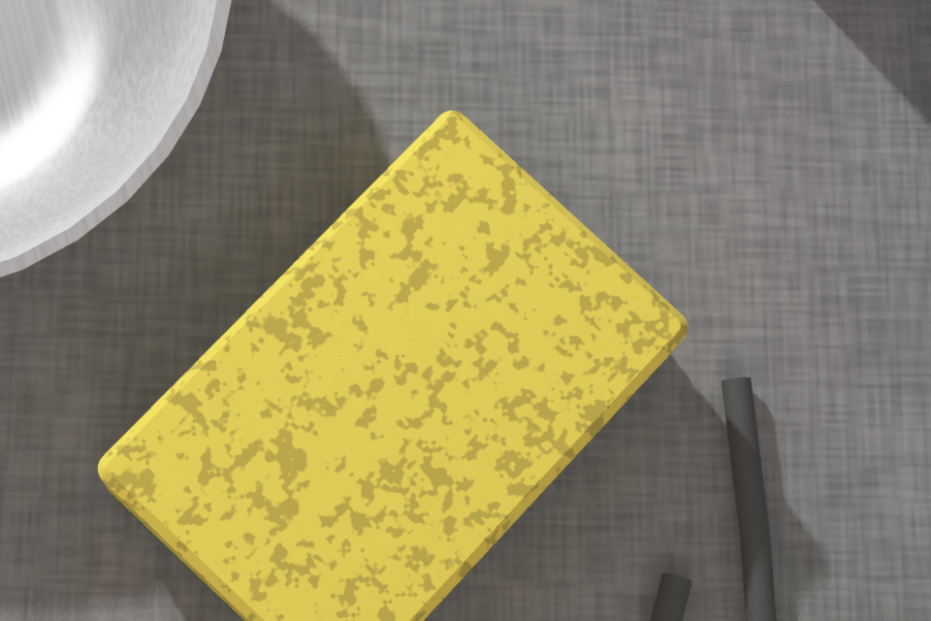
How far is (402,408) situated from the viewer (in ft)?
1.433

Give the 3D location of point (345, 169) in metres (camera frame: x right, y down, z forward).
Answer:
(-0.027, -0.032, 0.478)

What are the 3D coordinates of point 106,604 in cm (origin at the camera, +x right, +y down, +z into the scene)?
(-7.6, 6.2, 45.4)

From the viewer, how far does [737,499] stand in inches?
18.28

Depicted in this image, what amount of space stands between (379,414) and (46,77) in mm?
111

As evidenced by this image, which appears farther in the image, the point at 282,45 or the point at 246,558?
the point at 282,45

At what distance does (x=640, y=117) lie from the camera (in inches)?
19.12

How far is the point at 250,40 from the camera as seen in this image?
0.482 m

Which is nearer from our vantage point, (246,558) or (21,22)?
(246,558)

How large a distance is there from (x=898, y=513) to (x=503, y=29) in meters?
0.140

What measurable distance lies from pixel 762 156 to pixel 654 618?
10.8cm

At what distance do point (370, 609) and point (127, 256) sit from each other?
100 millimetres

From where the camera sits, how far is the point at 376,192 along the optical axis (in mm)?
446

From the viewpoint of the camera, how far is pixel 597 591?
46.2 centimetres

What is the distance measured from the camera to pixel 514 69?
0.486 metres

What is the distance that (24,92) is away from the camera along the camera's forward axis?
472 mm

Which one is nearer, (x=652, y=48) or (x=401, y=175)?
(x=401, y=175)

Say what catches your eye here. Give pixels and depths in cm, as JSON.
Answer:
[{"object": "sponge", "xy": [395, 393], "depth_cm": 43.7}]
